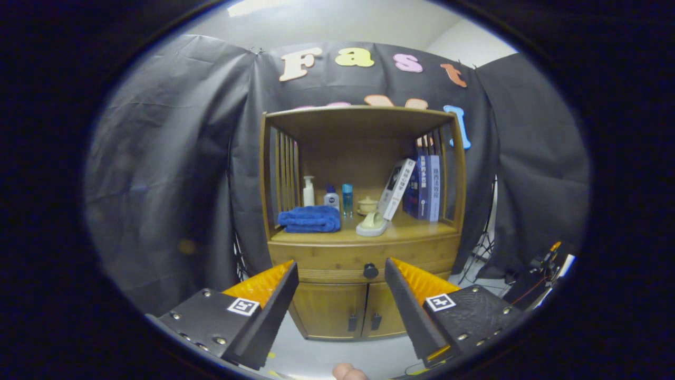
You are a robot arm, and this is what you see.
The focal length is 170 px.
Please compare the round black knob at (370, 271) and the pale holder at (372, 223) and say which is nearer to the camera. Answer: The round black knob
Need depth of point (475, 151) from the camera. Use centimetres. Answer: 78.7 cm
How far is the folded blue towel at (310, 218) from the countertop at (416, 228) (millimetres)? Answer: 321 mm
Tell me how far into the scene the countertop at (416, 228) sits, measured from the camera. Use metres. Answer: 0.487 m
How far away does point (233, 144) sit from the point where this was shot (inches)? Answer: 28.4 in
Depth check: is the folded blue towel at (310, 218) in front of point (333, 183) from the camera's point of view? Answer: Yes
